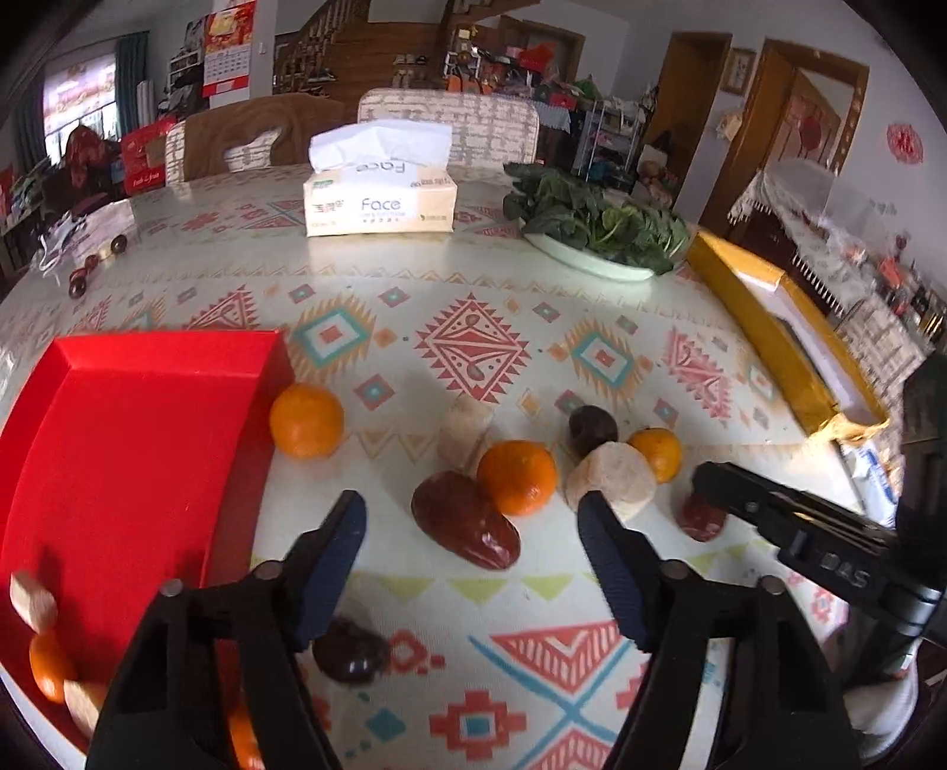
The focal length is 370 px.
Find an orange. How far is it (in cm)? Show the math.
Location: (518, 477)
Edge pixels: (497, 443), (541, 506)
Span in pixels = √((541 − 497)² + (506 − 443)²) = 77 px
Physical span ≈ 3.3 cm
Distance from the camera = focal length × physical span ÷ span in pixels = 370 × 3.3 ÷ 77 = 15.9 cm
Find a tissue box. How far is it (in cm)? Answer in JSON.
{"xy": [389, 196], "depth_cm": 27.9}
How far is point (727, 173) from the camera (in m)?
1.751
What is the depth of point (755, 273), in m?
0.426
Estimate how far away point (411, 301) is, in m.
0.252
